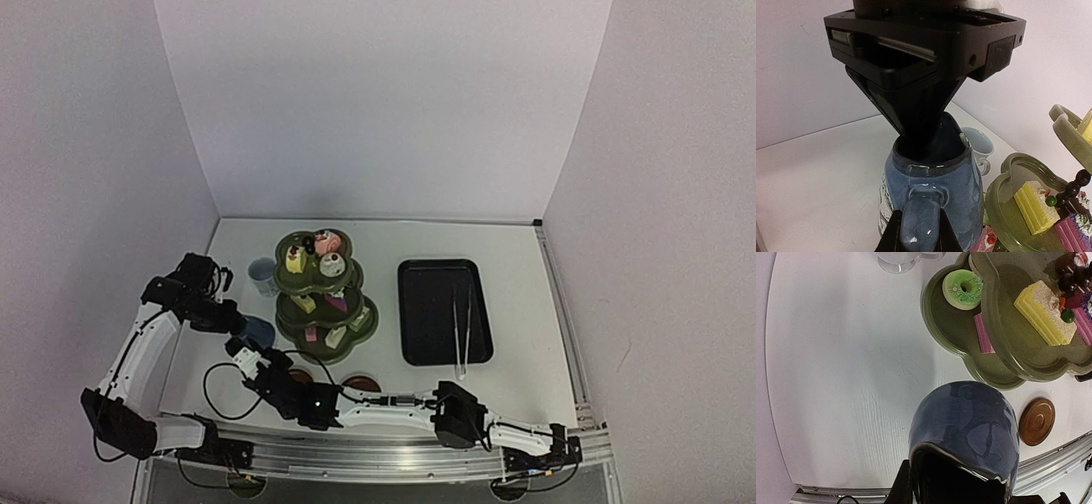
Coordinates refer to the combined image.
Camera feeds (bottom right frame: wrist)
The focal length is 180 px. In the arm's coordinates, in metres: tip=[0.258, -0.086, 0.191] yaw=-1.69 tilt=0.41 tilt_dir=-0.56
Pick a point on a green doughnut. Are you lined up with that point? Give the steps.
Green doughnut: at (963, 287)
Where the gripper would land: (918, 467)
Gap right in the image ≈ 0.100 m
Gap up in the image ≈ 0.180 m
Image right, in the arm's axes = (cos(yaw), sin(yaw)) = (cos(-1.69), sin(-1.69)) = (-0.119, -0.993)
Image up, in the arm's axes = (-sin(yaw), cos(yaw)) = (0.993, -0.119)
Move = gap right × image right + gap up × image up = 0.100 × (-0.119, -0.993) + 0.180 × (0.993, -0.119) = (0.167, -0.121) m
Goal = tip + move = (0.258, -0.086) + (0.167, -0.121) = (0.425, -0.207) m
Distance to move = √(0.167² + (-0.121)²) = 0.206 m
Lined up (within 0.02 m)? 0.206 ≥ 0.02, so no
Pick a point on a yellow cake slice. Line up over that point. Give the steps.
Yellow cake slice: at (1045, 312)
Where the gripper would land: (918, 467)
Gap right in the image ≈ 0.120 m
Gap up in the image ≈ 0.107 m
Image right, in the arm's axes = (cos(yaw), sin(yaw)) = (cos(-1.69), sin(-1.69)) = (-0.119, -0.993)
Image up, in the arm's axes = (-sin(yaw), cos(yaw)) = (0.993, -0.119)
Move = gap right × image right + gap up × image up = 0.120 × (-0.119, -0.993) + 0.107 × (0.993, -0.119) = (0.092, -0.132) m
Goal = tip + move = (0.258, -0.086) + (0.092, -0.132) = (0.350, -0.218) m
Distance to move = √(0.092² + (-0.132)²) = 0.161 m
Lined up to begin with (within 0.02 m)? 0.161 ≥ 0.02, so no
